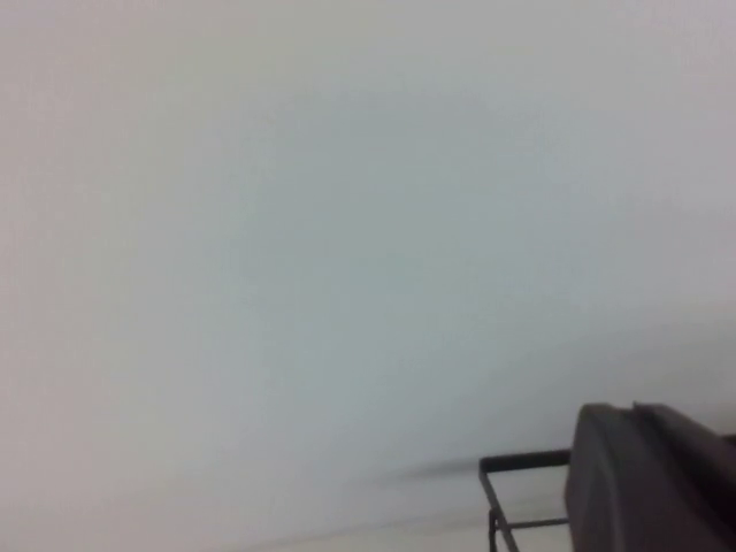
What's the distance to pixel 170,391 from the camera position? Estimated at 429 mm.
What depth would a depth sensor at the camera report for pixel 619,416? Roughly 106 mm.
Pixel 639,452 or pixel 107,409, which one's closer? Going with pixel 639,452.
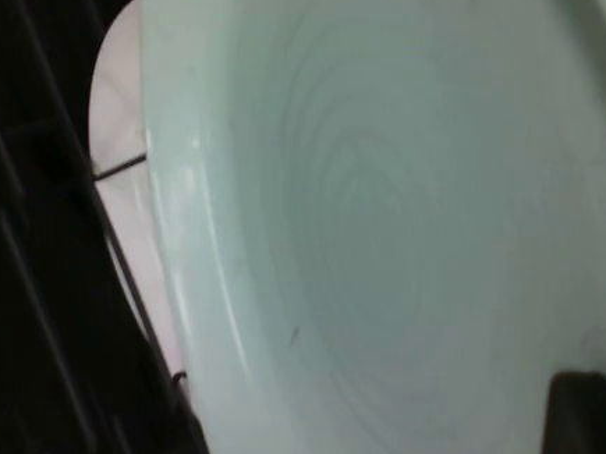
What's the distance to pixel 95,314 from the camera position? Estimated at 346 mm.
What depth would a depth sensor at the camera report for pixel 66,77? Roughly 343 mm.
